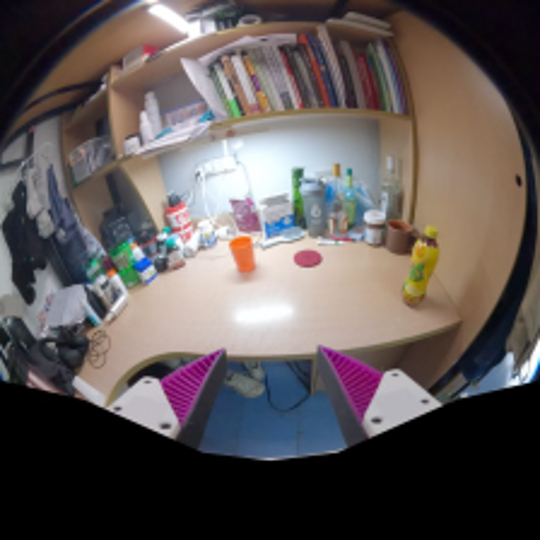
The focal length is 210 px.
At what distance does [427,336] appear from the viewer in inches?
15.09

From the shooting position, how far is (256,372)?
3.372 feet

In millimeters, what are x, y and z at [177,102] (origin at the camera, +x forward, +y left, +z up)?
(649, 431, 761)

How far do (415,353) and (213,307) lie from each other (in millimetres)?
741

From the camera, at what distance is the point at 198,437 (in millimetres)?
70

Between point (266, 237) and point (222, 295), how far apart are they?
12.83 inches

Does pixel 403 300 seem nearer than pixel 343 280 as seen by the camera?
Yes

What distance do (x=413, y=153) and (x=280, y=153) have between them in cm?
57.9

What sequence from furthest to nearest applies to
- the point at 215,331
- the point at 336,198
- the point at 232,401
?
the point at 232,401, the point at 336,198, the point at 215,331

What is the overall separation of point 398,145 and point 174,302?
2.965 feet

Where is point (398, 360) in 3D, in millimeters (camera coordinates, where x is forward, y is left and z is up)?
(765, -585, -420)

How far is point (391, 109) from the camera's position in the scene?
0.391m

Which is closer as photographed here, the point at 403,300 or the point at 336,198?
the point at 403,300

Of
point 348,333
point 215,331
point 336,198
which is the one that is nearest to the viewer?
point 348,333

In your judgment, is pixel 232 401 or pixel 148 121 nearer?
pixel 148 121

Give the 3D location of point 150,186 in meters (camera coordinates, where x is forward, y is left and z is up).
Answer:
(0.735, 0.510, 0.347)

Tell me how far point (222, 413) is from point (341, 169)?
1.358 meters

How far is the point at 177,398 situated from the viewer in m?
0.078

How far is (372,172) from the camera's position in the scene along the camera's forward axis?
0.848 m

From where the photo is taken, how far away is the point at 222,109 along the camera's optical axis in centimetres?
46.1

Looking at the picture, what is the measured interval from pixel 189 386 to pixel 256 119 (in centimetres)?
61.4

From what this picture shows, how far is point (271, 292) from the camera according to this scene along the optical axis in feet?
1.901

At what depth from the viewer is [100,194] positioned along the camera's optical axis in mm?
743
